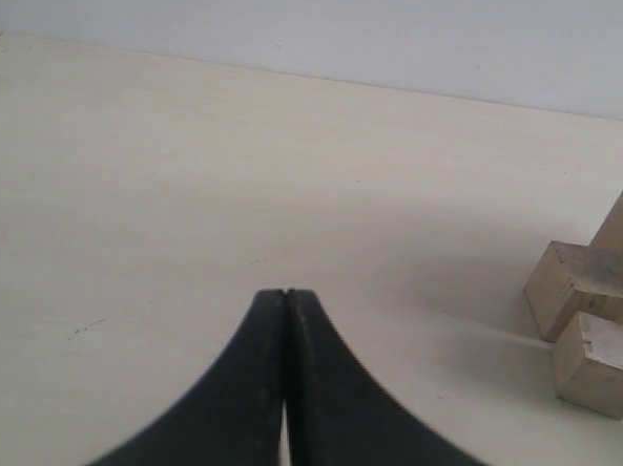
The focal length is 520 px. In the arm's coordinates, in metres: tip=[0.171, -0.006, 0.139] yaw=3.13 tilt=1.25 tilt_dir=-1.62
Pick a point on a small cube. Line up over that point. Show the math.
Small cube: at (588, 347)
Spot straight below the gripper: below the image
Error right in the image ~ 0.190 m
Error up in the image ~ 0.103 m
Image right, in the arm's axes = (cos(yaw), sin(yaw)) = (cos(3.13), sin(3.13)) = (-1.000, 0.012)
Image up, in the arm's axes = (-sin(yaw), cos(yaw)) = (-0.012, -1.000)
Move = error right * image right + error up * image up = 0.190 * (-1.000, 0.012) + 0.103 * (-0.012, -1.000) = (-0.191, -0.101) m
New position = tip + move = (0.171, -0.006) + (-0.191, -0.101) = (-0.020, -0.107) m
Distance to move = sqrt((-0.191)**2 + (-0.101)**2) = 0.216 m
Lined up to begin with (within 0.02 m)? 0.216 >= 0.02, so no
